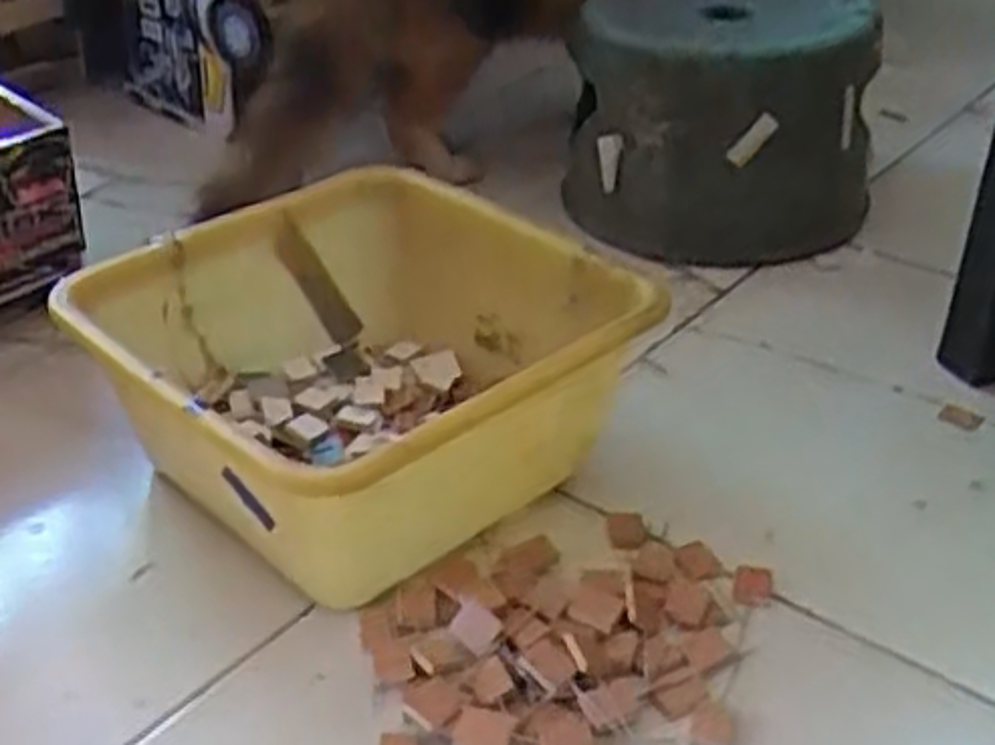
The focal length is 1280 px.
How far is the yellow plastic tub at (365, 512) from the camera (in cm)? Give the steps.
Edges: (158, 474), (560, 235)
Physical span ≈ 27.7 cm
Apparent span = √((560 − 158)² + (474 − 235)²) = 468 px
Distance from the camera = focal length × physical span ÷ apparent span = 1280 × 27.7 ÷ 468 = 75.8 cm
